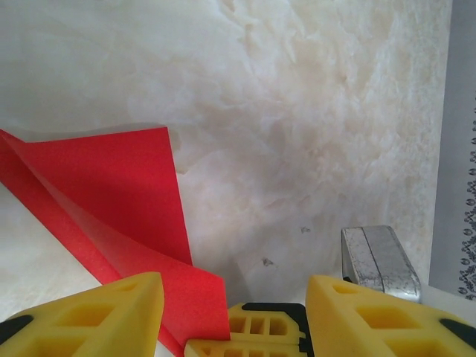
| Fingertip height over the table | 82 mm |
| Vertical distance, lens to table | 148 mm |
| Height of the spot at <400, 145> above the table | 0 mm |
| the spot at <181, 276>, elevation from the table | 23 mm |
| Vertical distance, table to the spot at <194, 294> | 27 mm |
